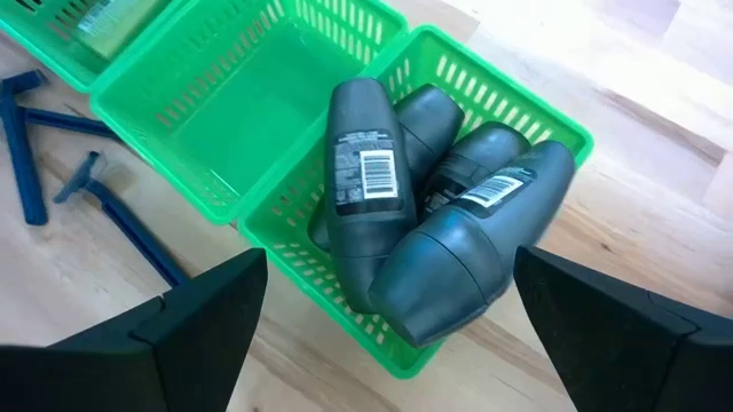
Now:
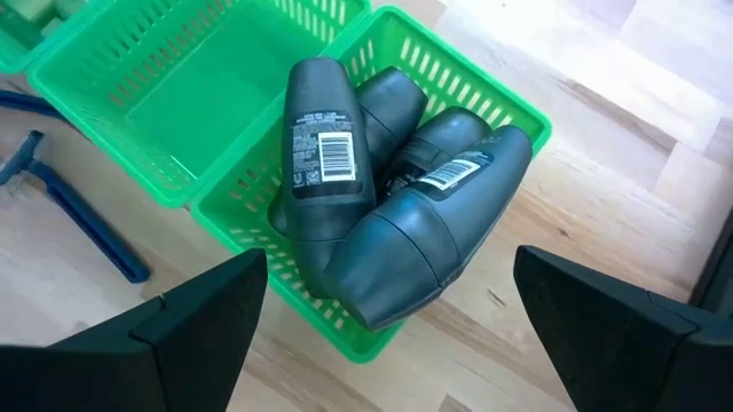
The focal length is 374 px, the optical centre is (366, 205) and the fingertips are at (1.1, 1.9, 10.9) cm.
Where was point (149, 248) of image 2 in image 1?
[192, 261]
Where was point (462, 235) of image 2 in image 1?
[507, 252]
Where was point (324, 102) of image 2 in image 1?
[366, 121]
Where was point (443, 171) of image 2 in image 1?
[485, 187]
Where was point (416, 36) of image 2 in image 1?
[452, 53]
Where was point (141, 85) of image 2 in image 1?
[186, 106]
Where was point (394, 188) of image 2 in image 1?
[433, 204]
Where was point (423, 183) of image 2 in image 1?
[465, 200]
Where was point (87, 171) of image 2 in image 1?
[138, 188]
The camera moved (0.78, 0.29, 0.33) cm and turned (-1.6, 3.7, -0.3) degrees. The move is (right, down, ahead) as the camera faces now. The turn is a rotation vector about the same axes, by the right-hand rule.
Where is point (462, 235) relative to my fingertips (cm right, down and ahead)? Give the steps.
Match in image 1: (507, 252)
Lens distortion: small
With the camera's turn undone = (507, 252) rotated by (1.6, -3.7, 0.3) degrees = (479, 241)
Disparity in x = 479 - 462 = 17 px
Pixels from centre = 479 - 366 = 113 px
Depth = (focal length × move right - pixels from centre × move ahead) / disparity = (374 × 0.78 - 113 × 0.33) / 17 = (291.72 - 37.29) / 17 = 254.43 / 17 = 15.0 cm
Right of the camera = (x - centre x) × depth / focal length = (462 - 366) × 15.0 / 374 = 3.9 cm
Down from the camera = (y - centre y) × depth / focal length = (235 - 205) × 15.0 / 374 = 1.2 cm
Offset = (right, down, depth) - fingertips = (3.9, 1.2, 15.0) - (1.1, 1.9, 10.9) = (2.8, -0.7, 4.1) cm
Would closing now pinch that exact spot? no
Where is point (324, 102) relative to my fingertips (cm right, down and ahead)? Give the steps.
Match in image 1: (366, 121)
Lens distortion: small
With the camera's turn undone = (366, 121) rotated by (1.6, -3.7, 0.3) degrees = (342, 110)
Disparity in x = 342 - 324 = 18 px
Pixels from centre = 342 - 366 = -24 px
Depth = (focal length × move right - pixels from centre × move ahead) / disparity = (374 × 0.78 - (-24) × 0.33) / 18 = (291.72 - (-7.92)) / 18 = 299.64 / 18 = 16.6 cm
Right of the camera = (x - centre x) × depth / focal length = (324 - 366) × 16.6 / 374 = -1.9 cm
Down from the camera = (y - centre y) × depth / focal length = (102 - 205) × 16.6 / 374 = -4.6 cm
Offset = (right, down, depth) - fingertips = (-1.9, -4.6, 16.6) - (1.1, 1.9, 10.9) = (-3.0, -6.5, 5.7) cm
Would closing now pinch that exact spot? no
